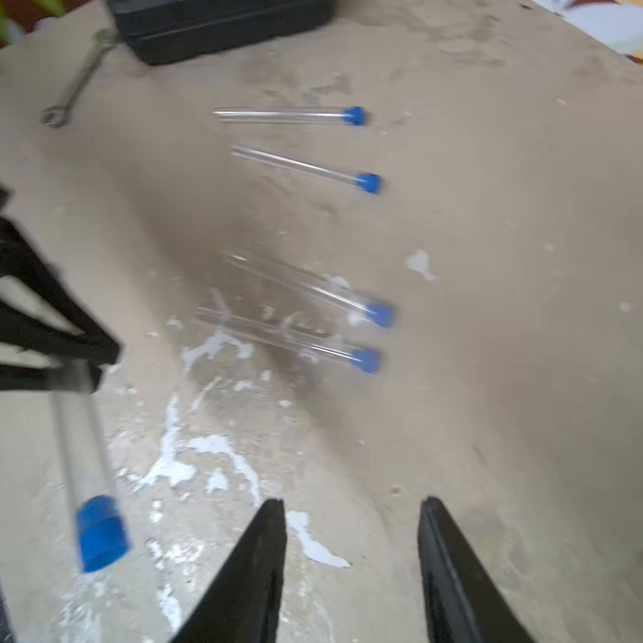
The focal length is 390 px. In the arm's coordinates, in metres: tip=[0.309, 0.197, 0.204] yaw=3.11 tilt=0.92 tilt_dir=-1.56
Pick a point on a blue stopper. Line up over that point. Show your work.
Blue stopper: at (100, 531)
Where the gripper would land: (366, 512)
Error right in the image ≈ -0.091 m
Error up in the image ≈ -0.005 m
Image right, in the arm's axes = (cos(yaw), sin(yaw)) = (cos(3.11), sin(3.11)) = (-1.000, 0.032)
Image up, in the arm's axes = (-sin(yaw), cos(yaw)) = (-0.032, -1.000)
Move = error right × image right + error up × image up = -0.091 × (-1.000, 0.032) + (-0.005) × (-0.032, -1.000) = (0.091, 0.002) m
Target = tip + move = (0.309, 0.197) + (0.091, 0.002) = (0.400, 0.199) m
Length of the move = √(0.091² + 0.002²) = 0.091 m
Lined up to begin with (within 0.02 m)? 0.091 ≥ 0.02, so no
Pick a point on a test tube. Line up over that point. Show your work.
Test tube: at (361, 179)
Where the gripper would land: (366, 512)
Error right in the image ≈ -0.002 m
Error up in the image ≈ 0.257 m
Image right, in the arm's axes = (cos(yaw), sin(yaw)) = (cos(3.11), sin(3.11)) = (-1.000, 0.032)
Image up, in the arm's axes = (-sin(yaw), cos(yaw)) = (-0.032, -1.000)
Move = error right × image right + error up × image up = -0.002 × (-1.000, 0.032) + 0.257 × (-0.032, -1.000) = (-0.006, -0.257) m
Target = tip + move = (0.309, 0.197) + (-0.006, -0.257) = (0.303, -0.060) m
Length of the move = √((-0.006)² + (-0.257)²) = 0.257 m
Lined up to begin with (within 0.02 m)? 0.257 ≥ 0.02, so no
